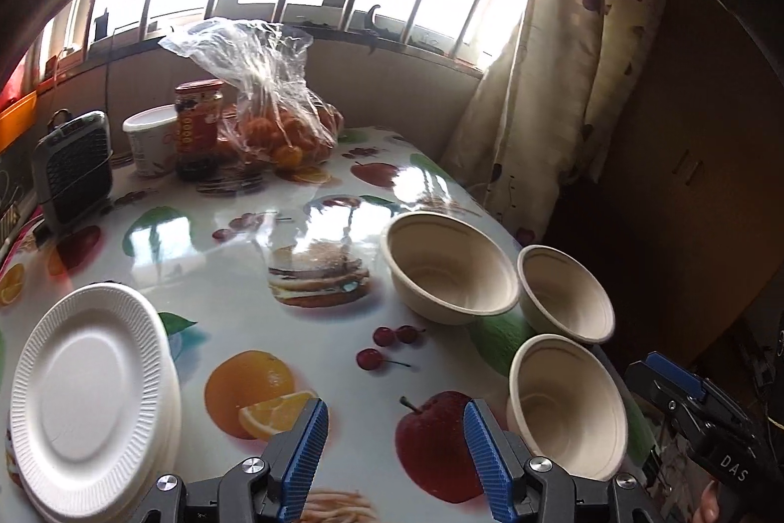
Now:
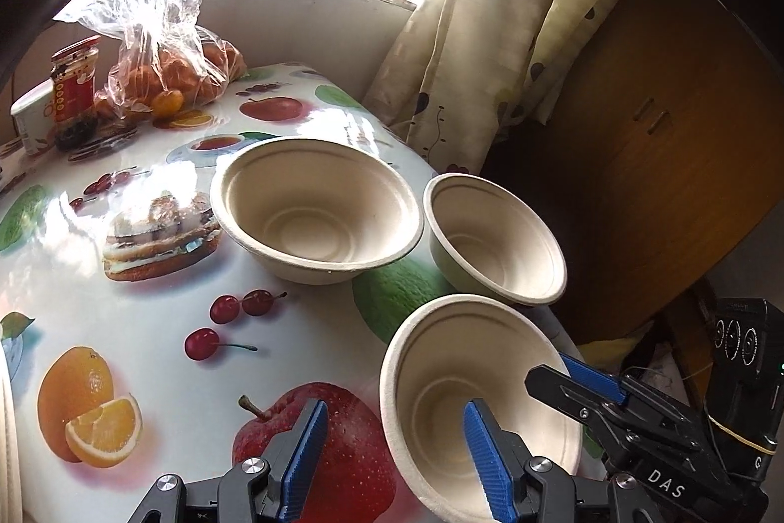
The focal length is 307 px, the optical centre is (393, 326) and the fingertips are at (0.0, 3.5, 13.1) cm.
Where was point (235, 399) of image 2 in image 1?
[396, 398]
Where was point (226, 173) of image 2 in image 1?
[387, 237]
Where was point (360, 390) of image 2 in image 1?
[480, 397]
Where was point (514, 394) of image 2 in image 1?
[582, 408]
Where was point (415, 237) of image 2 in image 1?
[517, 294]
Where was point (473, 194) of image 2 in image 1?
[548, 261]
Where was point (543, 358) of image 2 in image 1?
[604, 383]
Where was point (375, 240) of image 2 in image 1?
[485, 296]
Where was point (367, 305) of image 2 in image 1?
[479, 341]
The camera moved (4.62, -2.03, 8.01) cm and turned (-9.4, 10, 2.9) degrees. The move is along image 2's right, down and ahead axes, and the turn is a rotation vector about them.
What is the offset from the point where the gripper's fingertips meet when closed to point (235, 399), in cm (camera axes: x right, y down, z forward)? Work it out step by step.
Same point in image 1: (396, 398)
Lens distortion: too large to triangulate
Depth ≈ 13.7 cm
Right of the camera ≈ -8.0 cm
Down from the camera ≈ 3.7 cm
From the fingertips = (right, down, depth) - fingertips = (-8.0, 3.7, 13.7) - (0.0, 3.5, 13.1) = (-8.0, 0.2, 0.6) cm
Would the fingertips close on that exact spot? no
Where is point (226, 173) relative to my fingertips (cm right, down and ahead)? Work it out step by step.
Same point in image 1: (387, 237)
Lens distortion: too large to triangulate
Depth ≈ 14.3 cm
Right of the camera ≈ -9.7 cm
Down from the camera ≈ -8.9 cm
From the fingertips = (right, down, depth) - fingertips = (-9.7, -8.9, 14.3) - (0.0, 3.5, 13.1) = (-9.7, -12.4, 1.2) cm
Would the fingertips close on that exact spot? no
